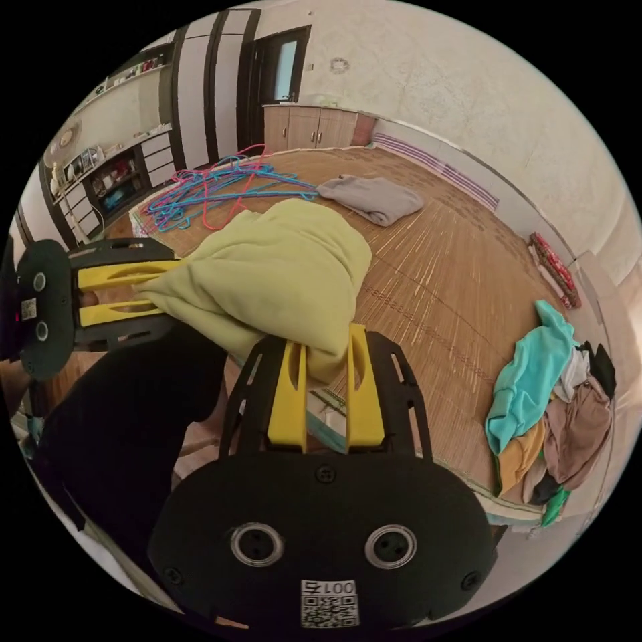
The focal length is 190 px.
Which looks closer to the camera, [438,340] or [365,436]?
[365,436]

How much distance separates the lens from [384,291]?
333 mm

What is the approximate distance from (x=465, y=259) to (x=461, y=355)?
39.2 cm

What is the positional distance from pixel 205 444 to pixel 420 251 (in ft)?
3.190

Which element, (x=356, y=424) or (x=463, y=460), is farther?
(x=463, y=460)

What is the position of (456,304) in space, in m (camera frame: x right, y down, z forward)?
(0.304, -0.054, 0.363)

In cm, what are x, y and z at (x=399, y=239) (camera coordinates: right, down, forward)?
(20.4, -23.7, 44.5)

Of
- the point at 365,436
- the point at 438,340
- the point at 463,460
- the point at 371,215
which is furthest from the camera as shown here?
the point at 371,215

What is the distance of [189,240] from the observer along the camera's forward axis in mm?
331

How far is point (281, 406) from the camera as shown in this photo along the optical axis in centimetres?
7.0

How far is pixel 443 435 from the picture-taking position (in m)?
0.219

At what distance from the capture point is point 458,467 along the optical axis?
19.6 centimetres

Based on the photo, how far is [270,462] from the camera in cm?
4.7

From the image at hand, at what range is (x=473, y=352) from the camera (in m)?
0.306

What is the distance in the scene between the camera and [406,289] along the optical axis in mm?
349

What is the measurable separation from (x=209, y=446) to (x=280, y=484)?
841 millimetres

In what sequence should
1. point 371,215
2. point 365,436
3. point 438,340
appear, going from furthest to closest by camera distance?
point 371,215
point 438,340
point 365,436

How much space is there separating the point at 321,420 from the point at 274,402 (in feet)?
0.553

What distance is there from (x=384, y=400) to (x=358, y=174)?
994mm

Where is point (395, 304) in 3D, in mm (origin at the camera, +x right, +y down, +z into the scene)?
(131, -42, 322)

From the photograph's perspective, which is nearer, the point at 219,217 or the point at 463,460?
the point at 463,460

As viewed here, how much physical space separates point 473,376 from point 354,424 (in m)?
0.350

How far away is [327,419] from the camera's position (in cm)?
21.6
